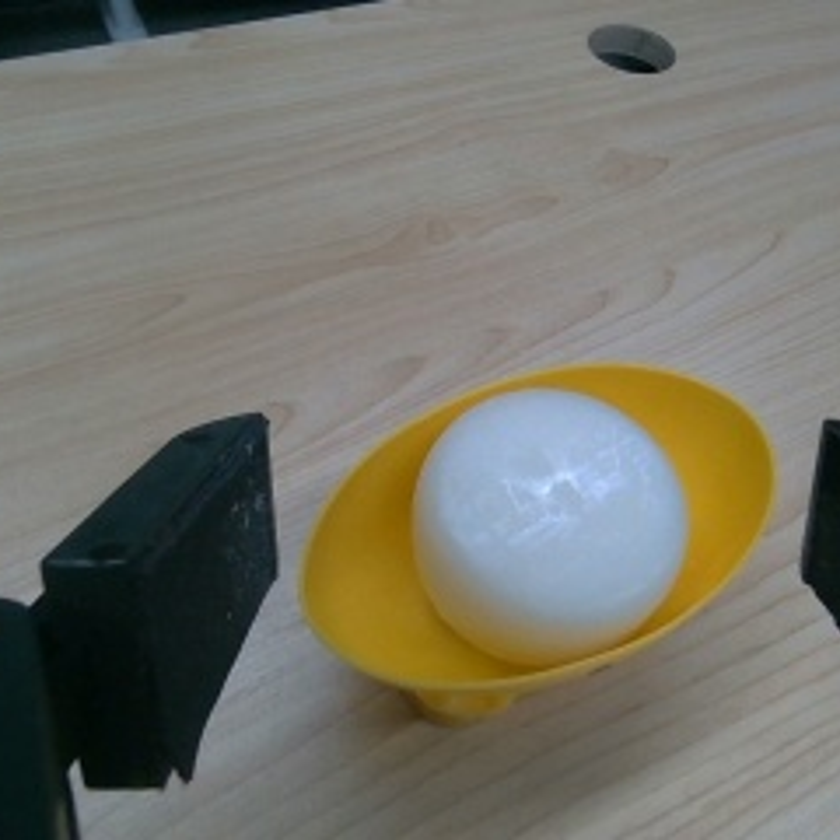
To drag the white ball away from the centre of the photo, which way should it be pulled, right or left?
right
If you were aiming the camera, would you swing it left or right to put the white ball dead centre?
right
